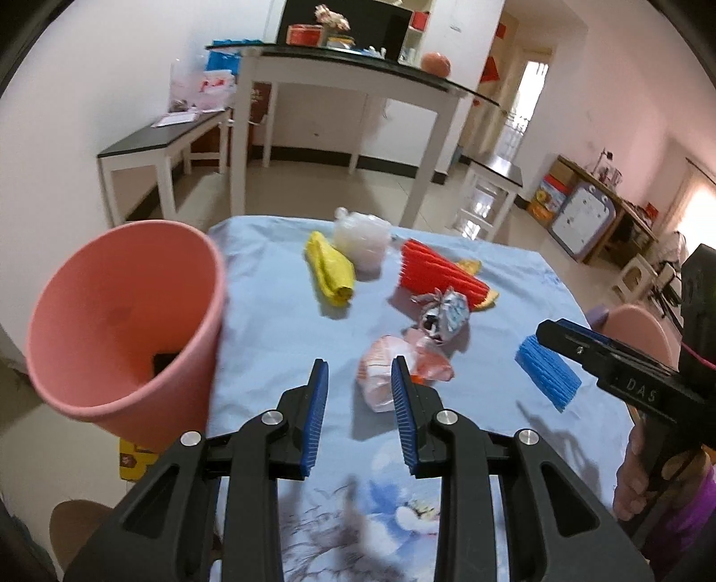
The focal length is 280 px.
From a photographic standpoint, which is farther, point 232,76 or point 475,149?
point 475,149

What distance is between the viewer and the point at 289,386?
0.190m

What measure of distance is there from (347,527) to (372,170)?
213.0cm

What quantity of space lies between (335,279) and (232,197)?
27.93 inches

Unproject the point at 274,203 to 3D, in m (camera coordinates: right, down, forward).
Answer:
(-0.440, -0.479, 1.331)

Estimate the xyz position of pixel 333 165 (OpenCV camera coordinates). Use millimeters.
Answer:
(-190, -945, 1857)

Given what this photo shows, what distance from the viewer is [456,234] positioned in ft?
4.970

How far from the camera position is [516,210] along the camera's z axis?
232.6 centimetres

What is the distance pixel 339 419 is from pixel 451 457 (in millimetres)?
135

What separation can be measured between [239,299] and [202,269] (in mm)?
56

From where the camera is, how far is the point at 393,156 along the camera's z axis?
1.904 m

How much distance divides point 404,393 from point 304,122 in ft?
6.458

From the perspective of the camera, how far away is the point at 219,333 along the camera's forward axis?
201 mm

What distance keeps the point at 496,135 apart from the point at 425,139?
177.3 centimetres

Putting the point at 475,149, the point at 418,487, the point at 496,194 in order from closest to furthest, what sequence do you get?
1. the point at 418,487
2. the point at 496,194
3. the point at 475,149

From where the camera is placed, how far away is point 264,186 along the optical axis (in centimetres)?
143.8

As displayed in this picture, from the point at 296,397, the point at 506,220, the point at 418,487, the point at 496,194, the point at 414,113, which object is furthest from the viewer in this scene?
the point at 496,194

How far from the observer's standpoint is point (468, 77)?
1.463m

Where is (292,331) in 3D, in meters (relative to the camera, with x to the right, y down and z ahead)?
(-0.056, 0.031, 0.228)

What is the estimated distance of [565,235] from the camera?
6.556ft

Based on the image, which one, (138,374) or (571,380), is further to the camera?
(138,374)

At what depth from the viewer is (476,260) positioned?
335mm

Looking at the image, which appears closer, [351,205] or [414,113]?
[351,205]
